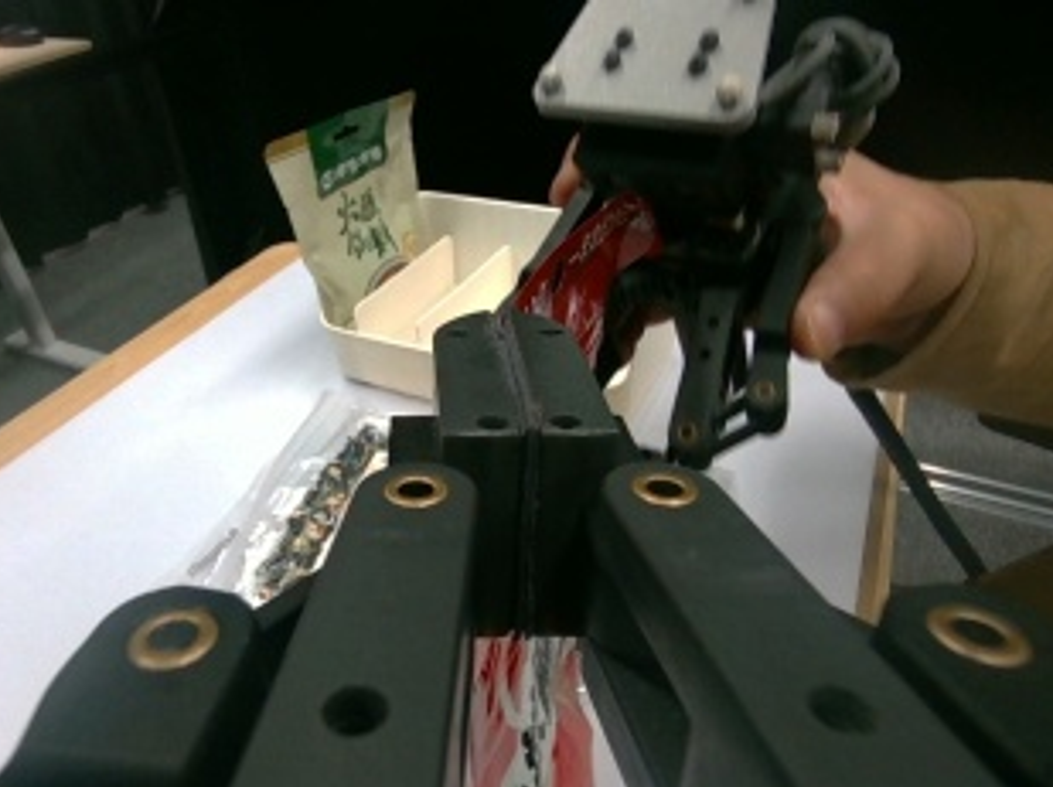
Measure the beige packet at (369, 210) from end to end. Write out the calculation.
True size ≈ 11.7 cm
Edges: (334, 116), (392, 272)
Size in the image = sqrt((392 - 334)^2 + (272 - 116)^2) = 166 px
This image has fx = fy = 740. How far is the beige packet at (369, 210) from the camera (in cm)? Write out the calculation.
Depth = focal length * true size / size in the image = 740 * 11.7 / 166 = 52.2 cm
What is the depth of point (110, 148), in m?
2.498
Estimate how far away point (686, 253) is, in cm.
21.6
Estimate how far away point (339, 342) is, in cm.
51.0
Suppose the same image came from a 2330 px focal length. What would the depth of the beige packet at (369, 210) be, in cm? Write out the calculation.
Depth = focal length * true size / size in the image = 2330 * 11.7 / 166 = 164.2 cm
